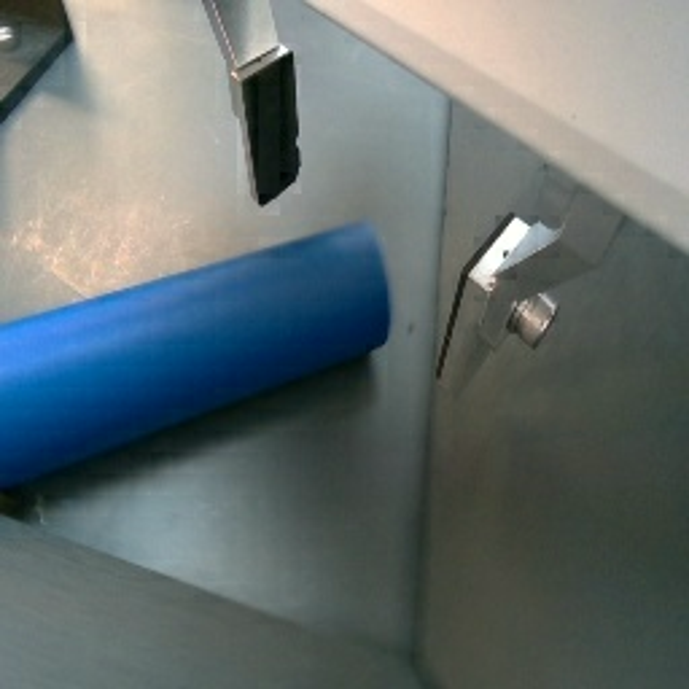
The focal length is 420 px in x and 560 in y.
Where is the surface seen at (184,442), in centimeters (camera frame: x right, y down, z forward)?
(-5.9, 2.8, 16.1)

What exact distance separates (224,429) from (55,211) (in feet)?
0.425

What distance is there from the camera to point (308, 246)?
0.515 feet

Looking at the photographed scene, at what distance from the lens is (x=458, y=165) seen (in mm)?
227

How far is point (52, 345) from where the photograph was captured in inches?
5.14

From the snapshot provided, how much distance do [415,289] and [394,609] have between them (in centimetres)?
10.8

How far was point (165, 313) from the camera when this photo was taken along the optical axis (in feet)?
0.455

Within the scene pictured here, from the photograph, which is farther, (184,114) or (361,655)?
(184,114)

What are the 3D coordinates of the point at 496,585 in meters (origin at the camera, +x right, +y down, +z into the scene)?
(0.046, 0.052, 0.119)

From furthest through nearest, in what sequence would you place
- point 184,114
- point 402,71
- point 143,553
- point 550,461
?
point 402,71 > point 184,114 > point 143,553 > point 550,461

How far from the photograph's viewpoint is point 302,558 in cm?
14.6

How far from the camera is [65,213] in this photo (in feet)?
0.681

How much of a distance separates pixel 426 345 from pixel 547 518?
83 millimetres

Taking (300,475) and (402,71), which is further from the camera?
(402,71)

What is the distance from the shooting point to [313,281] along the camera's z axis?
15.0 cm

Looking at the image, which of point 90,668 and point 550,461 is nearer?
point 90,668

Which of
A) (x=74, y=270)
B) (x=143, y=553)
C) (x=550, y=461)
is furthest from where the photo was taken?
(x=74, y=270)

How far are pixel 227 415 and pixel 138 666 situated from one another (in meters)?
0.074

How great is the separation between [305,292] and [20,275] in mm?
139

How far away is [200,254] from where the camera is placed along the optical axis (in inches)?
7.97

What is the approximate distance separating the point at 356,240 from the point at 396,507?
7.6 cm

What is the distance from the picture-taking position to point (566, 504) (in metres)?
0.114

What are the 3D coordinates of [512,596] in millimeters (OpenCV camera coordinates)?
(49, 52, 115)
